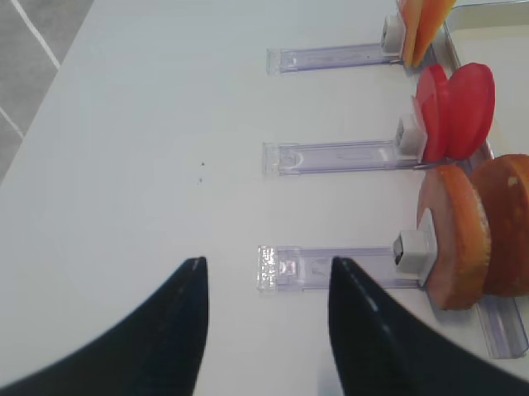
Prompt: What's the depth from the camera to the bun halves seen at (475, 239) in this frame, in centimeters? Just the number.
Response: 22.9

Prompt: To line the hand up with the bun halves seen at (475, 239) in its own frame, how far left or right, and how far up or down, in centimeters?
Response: right by 11.8 / down by 4.5

